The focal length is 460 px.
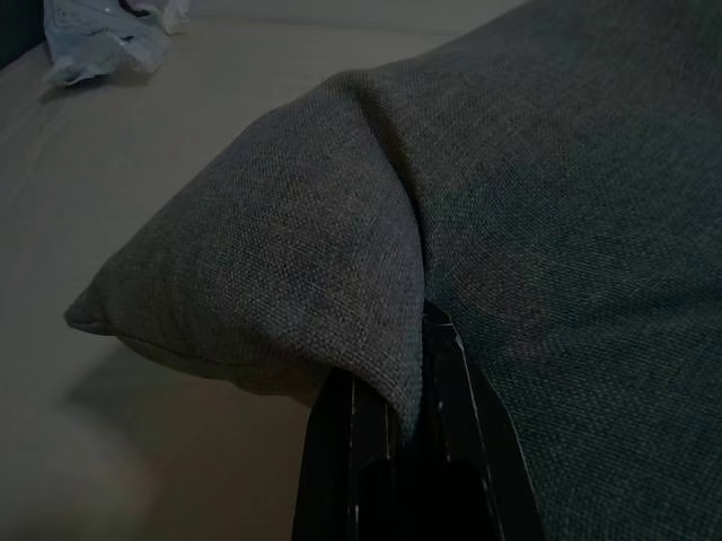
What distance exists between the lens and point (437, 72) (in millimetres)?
124

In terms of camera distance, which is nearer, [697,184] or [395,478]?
[395,478]

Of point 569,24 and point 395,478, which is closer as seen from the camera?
point 395,478

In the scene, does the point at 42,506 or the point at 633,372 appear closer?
the point at 633,372

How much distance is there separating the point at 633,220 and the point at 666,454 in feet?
0.17

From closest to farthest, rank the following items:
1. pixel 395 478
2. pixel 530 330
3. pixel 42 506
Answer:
pixel 395 478
pixel 530 330
pixel 42 506

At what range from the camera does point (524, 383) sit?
88mm

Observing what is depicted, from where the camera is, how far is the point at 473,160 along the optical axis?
0.361 feet

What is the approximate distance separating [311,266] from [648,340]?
67mm

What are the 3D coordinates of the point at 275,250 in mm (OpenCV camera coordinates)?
(-17, -4, 86)

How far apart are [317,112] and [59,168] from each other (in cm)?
48.2

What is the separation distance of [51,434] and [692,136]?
34.2cm

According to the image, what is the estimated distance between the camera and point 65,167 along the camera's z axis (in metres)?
0.48

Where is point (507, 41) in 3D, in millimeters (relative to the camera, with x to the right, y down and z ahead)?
(45, -72, 144)

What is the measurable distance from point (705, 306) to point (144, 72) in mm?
706

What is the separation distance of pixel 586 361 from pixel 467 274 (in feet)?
0.10

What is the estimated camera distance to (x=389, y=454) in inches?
2.52

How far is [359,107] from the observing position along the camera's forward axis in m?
0.12

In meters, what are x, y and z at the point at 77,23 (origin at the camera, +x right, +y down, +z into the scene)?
(-0.411, -0.354, 0.654)

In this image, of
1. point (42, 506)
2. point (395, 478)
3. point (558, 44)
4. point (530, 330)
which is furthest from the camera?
point (42, 506)

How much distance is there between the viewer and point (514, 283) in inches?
3.94

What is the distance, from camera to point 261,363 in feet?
0.28

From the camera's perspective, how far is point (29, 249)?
0.39 meters
